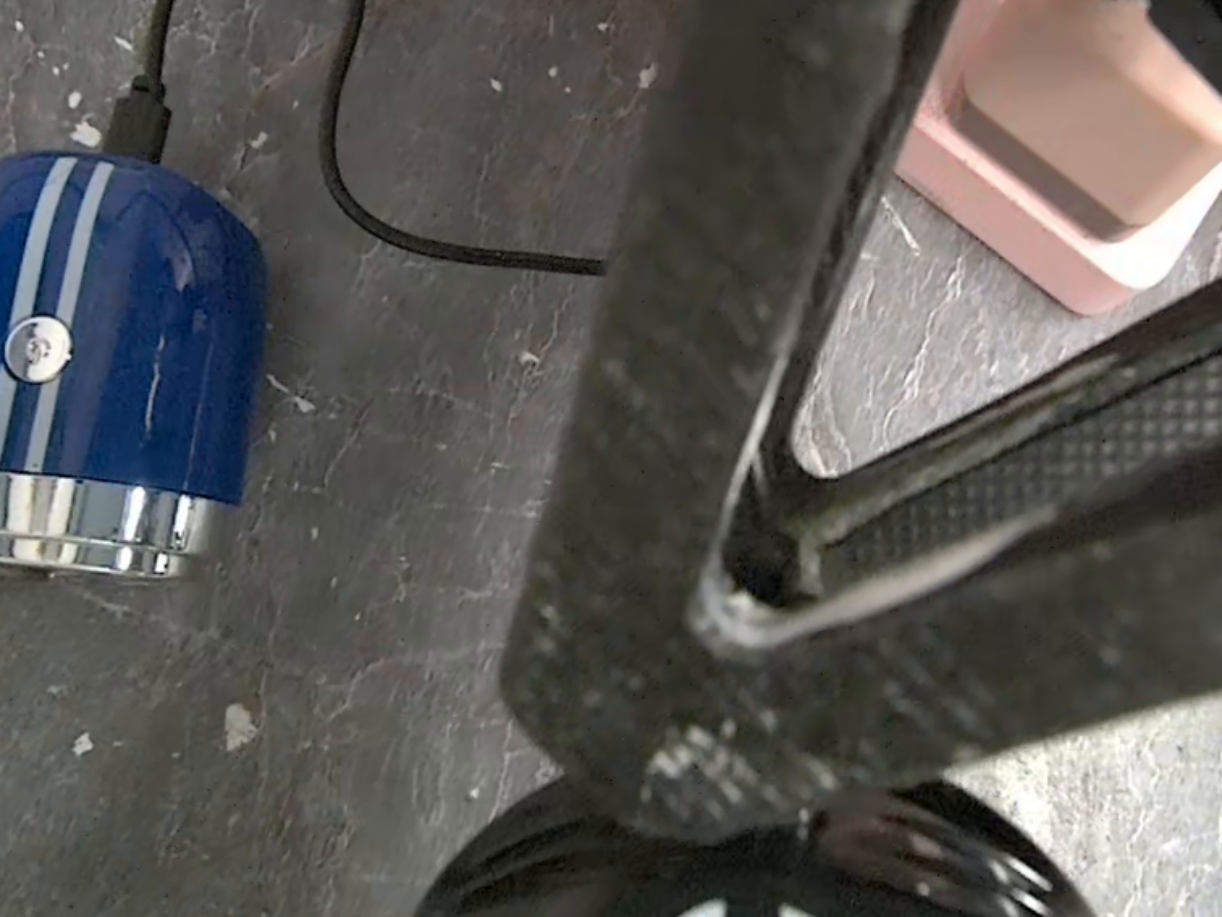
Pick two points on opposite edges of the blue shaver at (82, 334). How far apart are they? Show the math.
True size: about 6.6 cm
Endpoints: (46, 570), (110, 154)
Size in the image = sqrt((110 - 46)^2 + (570 - 154)^2) = 421 px
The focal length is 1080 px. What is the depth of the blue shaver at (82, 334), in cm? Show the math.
Distance from the camera = focal length * true size / size in the image = 1080 * 6.6 / 421 = 16.9 cm
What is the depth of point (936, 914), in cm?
7.0
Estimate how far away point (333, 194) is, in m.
0.21
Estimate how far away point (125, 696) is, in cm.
19.9
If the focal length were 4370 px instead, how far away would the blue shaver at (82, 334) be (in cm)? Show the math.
Distance from the camera = focal length * true size / size in the image = 4370 * 6.6 / 421 = 68.5 cm
